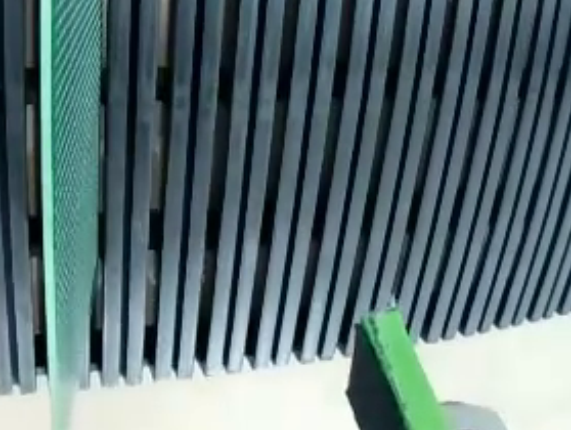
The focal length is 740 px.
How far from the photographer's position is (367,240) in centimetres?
22.4

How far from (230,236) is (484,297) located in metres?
0.101

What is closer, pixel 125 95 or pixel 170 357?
pixel 125 95

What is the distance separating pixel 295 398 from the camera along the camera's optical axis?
0.853 feet

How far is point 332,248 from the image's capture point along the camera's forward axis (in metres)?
0.219

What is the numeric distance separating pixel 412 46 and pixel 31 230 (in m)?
0.113

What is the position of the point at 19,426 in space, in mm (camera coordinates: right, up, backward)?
(-87, -74, -234)

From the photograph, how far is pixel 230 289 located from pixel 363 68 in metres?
0.073

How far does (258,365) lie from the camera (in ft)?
0.763

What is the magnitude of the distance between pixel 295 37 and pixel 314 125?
0.082 feet

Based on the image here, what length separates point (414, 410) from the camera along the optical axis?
0.113 meters

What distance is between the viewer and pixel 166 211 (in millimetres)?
194

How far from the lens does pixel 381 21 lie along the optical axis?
0.191 meters

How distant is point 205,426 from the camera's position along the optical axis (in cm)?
25.4

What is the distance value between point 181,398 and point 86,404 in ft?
0.103

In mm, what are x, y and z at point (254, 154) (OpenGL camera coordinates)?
(-8, 16, -196)

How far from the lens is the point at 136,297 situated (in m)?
0.204

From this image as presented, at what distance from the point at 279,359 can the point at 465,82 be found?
0.102 meters

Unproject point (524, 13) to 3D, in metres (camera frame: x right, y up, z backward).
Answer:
(0.072, 0.057, -0.207)
